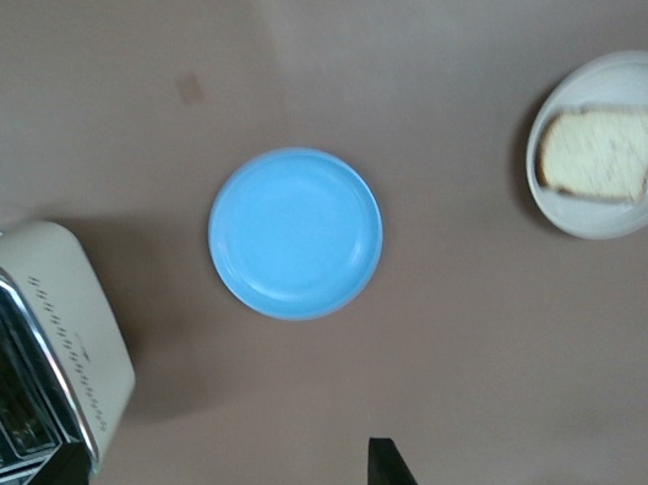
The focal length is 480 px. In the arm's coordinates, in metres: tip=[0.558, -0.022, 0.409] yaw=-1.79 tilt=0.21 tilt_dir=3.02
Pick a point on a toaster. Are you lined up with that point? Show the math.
Toaster: pixel (14, 305)
Going straight down, the gripper lands at: (244, 222)
Offset right in the image ~ -0.191 m
Offset up in the image ~ -0.030 m
Image right, in the arm's axes = (cos(yaw), sin(yaw)) = (cos(-1.79), sin(-1.79)) = (-0.217, -0.976)
Image up, in the arm's axes = (-sin(yaw), cos(yaw)) = (0.976, -0.217)
Move = offset right * image right + offset up * image up = -0.191 * (-0.217, -0.976) + (-0.030) * (0.976, -0.217) = (0.012, 0.193) m
Target = tip + move = (0.558, -0.022) + (0.012, 0.193) = (0.570, 0.171) m
Distance to move = sqrt(0.012**2 + 0.193**2) = 0.193 m
Lined up (within 0.02 m)? 0.193 >= 0.02, so no
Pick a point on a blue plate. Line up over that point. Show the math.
Blue plate: pixel (297, 225)
Going straight down, the gripper lands at: (244, 222)
Offset right in the image ~ 0.062 m
Offset up in the image ~ -0.006 m
Image right, in the arm's axes = (cos(yaw), sin(yaw)) = (cos(-1.79), sin(-1.79)) = (-0.217, -0.976)
Image up, in the arm's axes = (-sin(yaw), cos(yaw)) = (0.976, -0.217)
Move = offset right * image right + offset up * image up = 0.062 * (-0.217, -0.976) + (-0.006) * (0.976, -0.217) = (-0.019, -0.059) m
Target = tip + move = (0.558, -0.022) + (-0.019, -0.059) = (0.539, -0.081) m
Distance to move = sqrt((-0.019)**2 + (-0.059)**2) = 0.062 m
Lined up before moving (within 0.02 m)? 0.062 >= 0.02, so no
